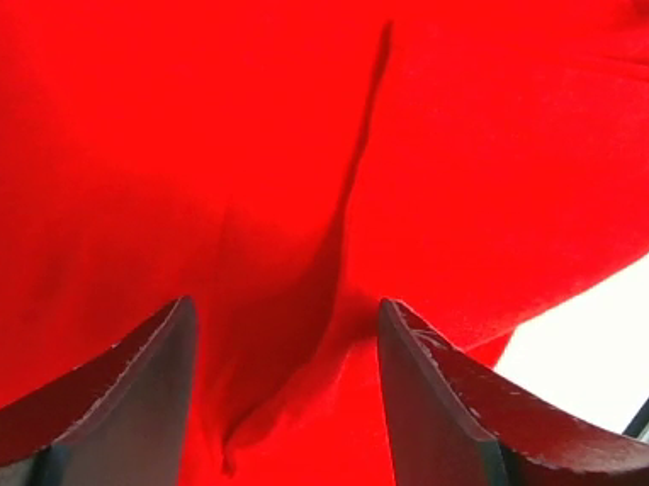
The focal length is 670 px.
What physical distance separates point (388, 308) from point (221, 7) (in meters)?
0.075

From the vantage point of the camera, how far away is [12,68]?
5.10 inches

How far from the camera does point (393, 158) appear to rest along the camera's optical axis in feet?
0.554

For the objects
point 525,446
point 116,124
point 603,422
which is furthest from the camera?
point 603,422

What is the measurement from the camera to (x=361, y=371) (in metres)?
0.179

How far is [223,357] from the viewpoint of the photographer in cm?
16.7

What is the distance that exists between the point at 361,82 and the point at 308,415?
86mm

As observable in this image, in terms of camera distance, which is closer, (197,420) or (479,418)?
(479,418)

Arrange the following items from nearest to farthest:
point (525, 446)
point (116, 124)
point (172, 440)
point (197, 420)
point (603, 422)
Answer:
point (525, 446)
point (172, 440)
point (116, 124)
point (197, 420)
point (603, 422)

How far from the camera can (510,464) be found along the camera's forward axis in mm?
64

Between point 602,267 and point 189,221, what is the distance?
12.1 centimetres

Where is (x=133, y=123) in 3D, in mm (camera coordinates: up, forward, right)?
(26, 143, -42)

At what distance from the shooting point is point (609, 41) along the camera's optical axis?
0.610 ft

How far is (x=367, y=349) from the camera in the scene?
0.174 meters

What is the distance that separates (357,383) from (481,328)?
0.037m

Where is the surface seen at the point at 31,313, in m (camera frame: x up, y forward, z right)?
(-0.016, 0.145, -0.065)

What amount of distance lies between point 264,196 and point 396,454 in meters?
0.068

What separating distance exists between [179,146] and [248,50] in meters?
0.027

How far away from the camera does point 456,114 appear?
0.172 m

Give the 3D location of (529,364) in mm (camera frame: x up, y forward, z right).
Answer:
(-42, 232, 70)

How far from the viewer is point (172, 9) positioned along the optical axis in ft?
0.464

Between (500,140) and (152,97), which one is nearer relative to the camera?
(152,97)

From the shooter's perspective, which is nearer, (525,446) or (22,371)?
(525,446)
